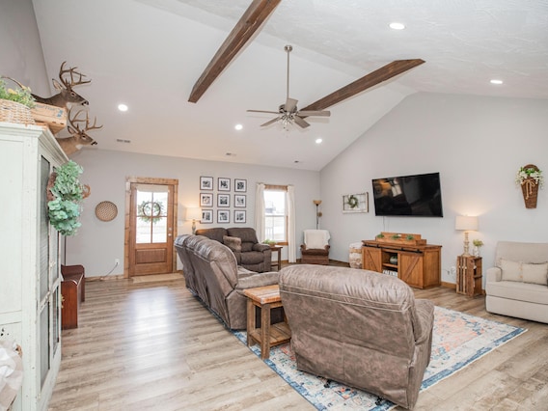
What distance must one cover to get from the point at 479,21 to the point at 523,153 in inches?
131

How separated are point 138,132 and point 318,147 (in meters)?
4.34

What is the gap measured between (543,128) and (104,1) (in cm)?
631

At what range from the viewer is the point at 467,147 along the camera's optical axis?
5.55 metres

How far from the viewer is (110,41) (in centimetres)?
393

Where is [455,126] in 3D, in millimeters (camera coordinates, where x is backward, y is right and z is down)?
(-5699, 3500, -1512)

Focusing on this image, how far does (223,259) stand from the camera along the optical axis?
11.4ft

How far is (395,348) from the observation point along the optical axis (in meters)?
2.02

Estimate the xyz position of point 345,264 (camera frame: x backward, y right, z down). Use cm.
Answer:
(-806, 195, 161)

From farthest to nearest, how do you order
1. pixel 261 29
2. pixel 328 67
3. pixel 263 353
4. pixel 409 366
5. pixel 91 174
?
pixel 91 174 > pixel 328 67 > pixel 261 29 > pixel 263 353 > pixel 409 366

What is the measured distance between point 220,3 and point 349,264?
641 centimetres

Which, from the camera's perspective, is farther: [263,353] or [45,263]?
[263,353]

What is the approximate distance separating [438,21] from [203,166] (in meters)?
5.99

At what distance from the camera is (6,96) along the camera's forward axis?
5.64ft

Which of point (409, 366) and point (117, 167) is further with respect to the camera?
point (117, 167)

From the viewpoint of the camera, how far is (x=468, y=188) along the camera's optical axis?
555cm

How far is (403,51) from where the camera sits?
3537 mm

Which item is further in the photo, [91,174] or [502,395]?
[91,174]

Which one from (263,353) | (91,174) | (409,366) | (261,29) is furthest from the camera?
(91,174)

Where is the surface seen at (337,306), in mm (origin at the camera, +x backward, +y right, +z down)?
(-2122, 452, 720)

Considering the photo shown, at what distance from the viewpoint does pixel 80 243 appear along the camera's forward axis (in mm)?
6281

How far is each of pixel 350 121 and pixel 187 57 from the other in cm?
405

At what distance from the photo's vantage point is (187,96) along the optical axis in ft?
17.3
